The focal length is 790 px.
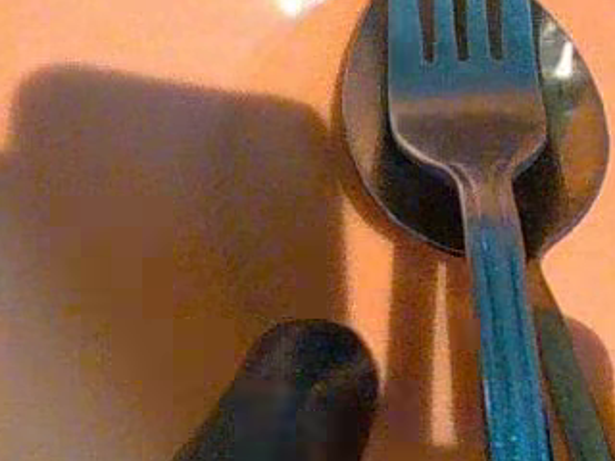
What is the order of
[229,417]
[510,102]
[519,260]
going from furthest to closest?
1. [510,102]
2. [519,260]
3. [229,417]

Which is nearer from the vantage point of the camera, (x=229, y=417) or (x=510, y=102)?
(x=229, y=417)

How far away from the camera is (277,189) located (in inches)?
5.27

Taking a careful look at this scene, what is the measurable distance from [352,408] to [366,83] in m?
0.06

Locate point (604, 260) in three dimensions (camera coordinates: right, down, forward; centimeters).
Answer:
(4.8, 0.5, 12.3)

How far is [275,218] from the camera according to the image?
0.435 feet

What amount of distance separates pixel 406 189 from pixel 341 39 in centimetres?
3.0

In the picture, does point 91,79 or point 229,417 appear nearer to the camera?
point 229,417

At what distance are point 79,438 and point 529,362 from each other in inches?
2.37

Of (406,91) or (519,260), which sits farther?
(406,91)

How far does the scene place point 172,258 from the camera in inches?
5.02

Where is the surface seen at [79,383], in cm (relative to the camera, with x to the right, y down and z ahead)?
(-3.1, 2.1, 11.2)

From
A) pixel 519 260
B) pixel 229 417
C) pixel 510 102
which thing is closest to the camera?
pixel 229 417

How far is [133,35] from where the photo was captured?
132 millimetres

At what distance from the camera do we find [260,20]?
0.14 metres

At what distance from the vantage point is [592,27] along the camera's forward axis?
0.435 feet

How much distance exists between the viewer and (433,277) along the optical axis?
0.13 metres

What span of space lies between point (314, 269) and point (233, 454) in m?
0.06

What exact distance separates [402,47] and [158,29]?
0.133 feet

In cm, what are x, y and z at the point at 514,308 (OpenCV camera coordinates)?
(2.7, 1.0, 9.8)

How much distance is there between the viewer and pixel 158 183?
0.430ft

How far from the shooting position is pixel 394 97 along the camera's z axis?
135 millimetres

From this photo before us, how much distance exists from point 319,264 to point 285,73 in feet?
0.11
